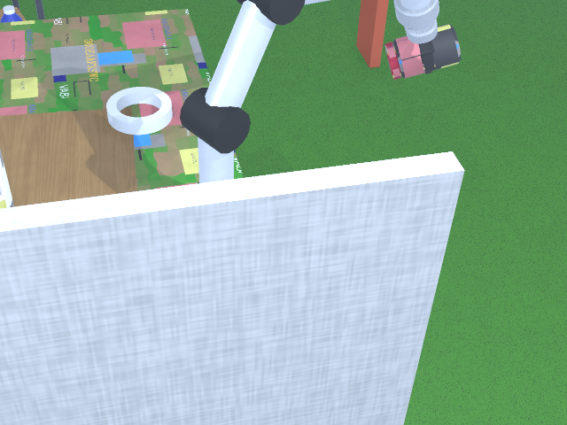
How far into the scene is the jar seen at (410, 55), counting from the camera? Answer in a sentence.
It's 1.37 m away.
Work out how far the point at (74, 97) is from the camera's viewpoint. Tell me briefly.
Looks like 1.43 m.
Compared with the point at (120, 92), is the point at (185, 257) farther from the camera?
No.
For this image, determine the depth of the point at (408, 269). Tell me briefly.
Roughly 0.56 m from the viewpoint.
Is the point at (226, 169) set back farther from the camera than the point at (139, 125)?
No.
